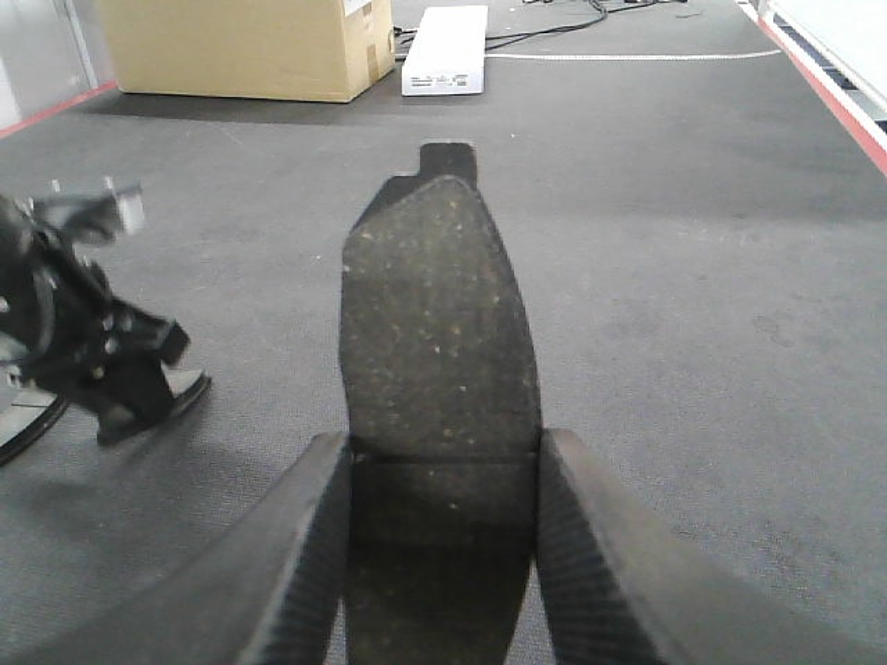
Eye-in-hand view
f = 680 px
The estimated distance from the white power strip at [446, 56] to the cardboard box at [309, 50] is 24.6cm.
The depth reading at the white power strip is 123.1cm.
